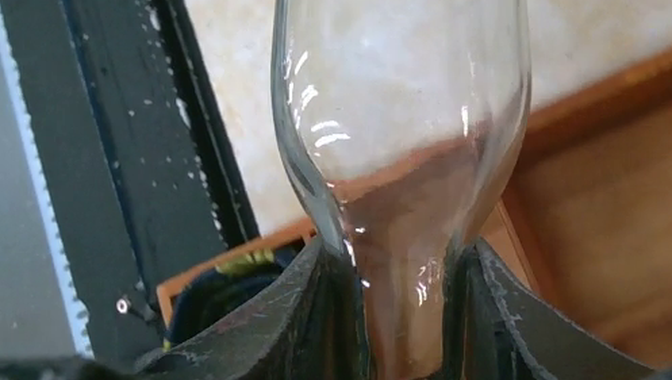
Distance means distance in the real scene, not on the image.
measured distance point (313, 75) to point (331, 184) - 27 millimeters
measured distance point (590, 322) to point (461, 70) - 160 millimeters
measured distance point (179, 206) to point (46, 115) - 123 millimeters
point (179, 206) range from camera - 357 millimeters
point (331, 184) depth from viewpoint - 141 millimeters
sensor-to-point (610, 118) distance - 236 millimeters
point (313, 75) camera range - 141 millimeters
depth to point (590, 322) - 244 millimeters
